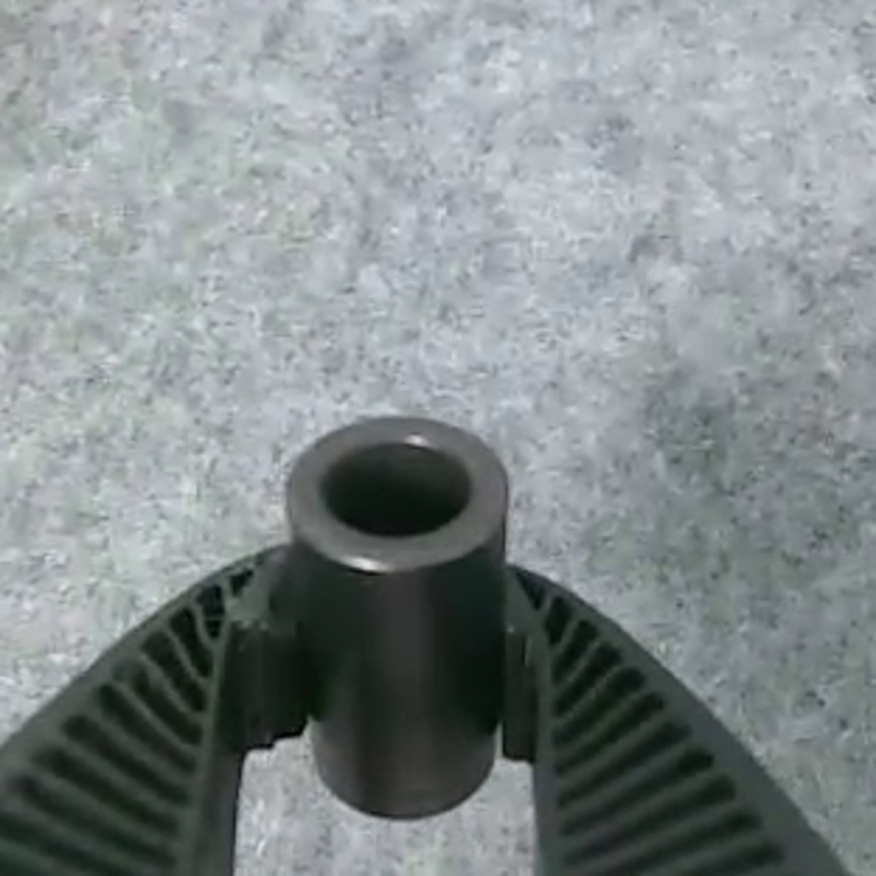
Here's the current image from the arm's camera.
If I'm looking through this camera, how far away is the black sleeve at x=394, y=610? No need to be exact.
11 centimeters
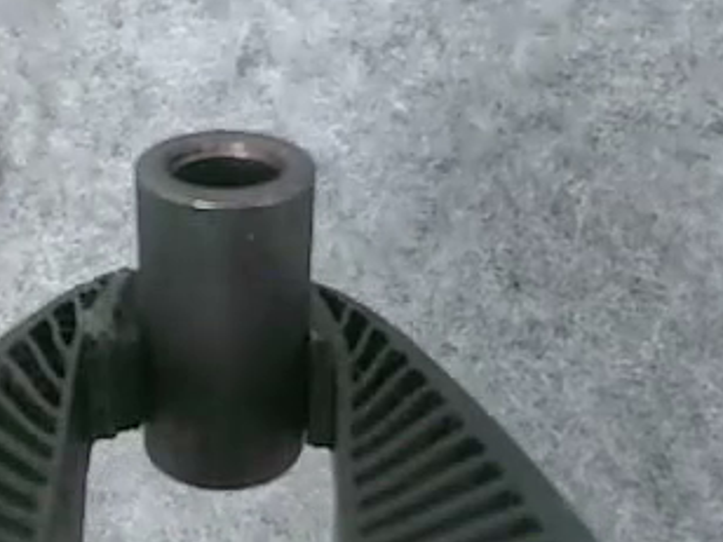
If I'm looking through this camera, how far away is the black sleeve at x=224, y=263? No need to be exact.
10 centimeters
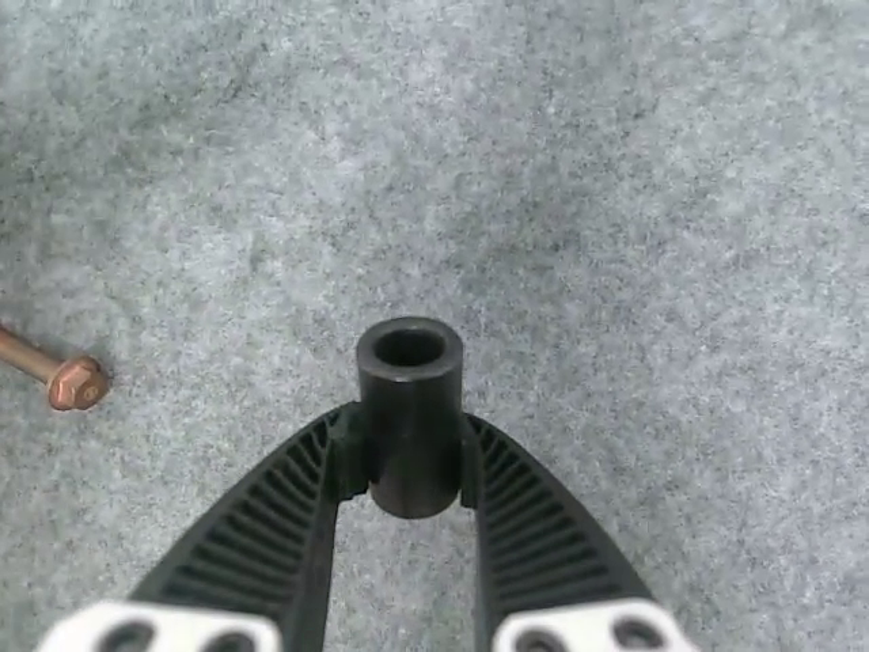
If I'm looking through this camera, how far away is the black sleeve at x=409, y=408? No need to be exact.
11 centimeters
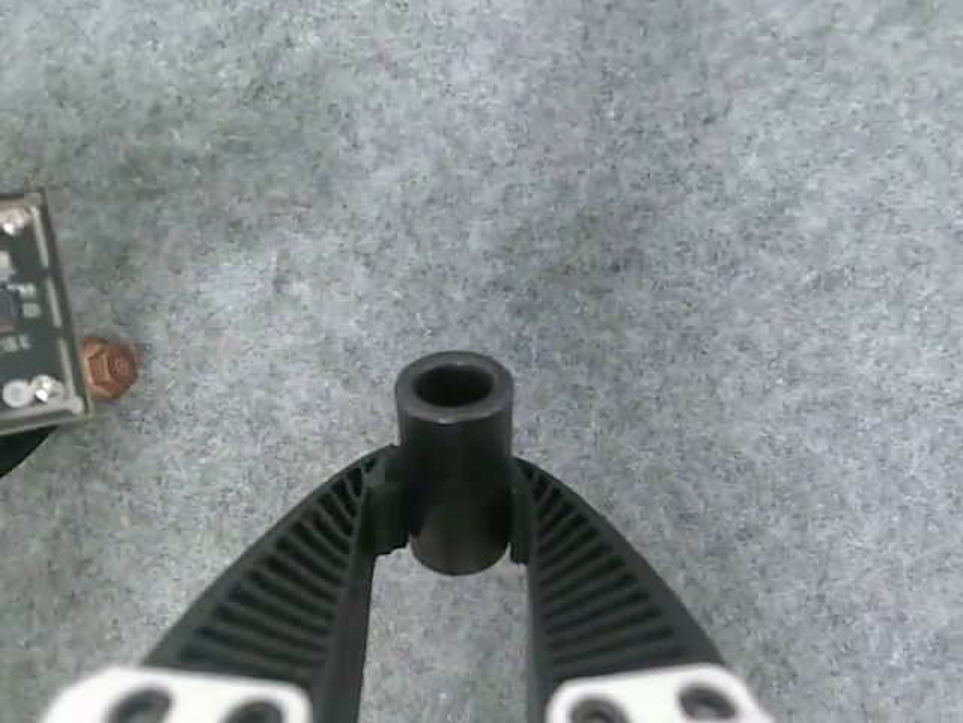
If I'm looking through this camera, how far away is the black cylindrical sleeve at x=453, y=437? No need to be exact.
11 centimeters
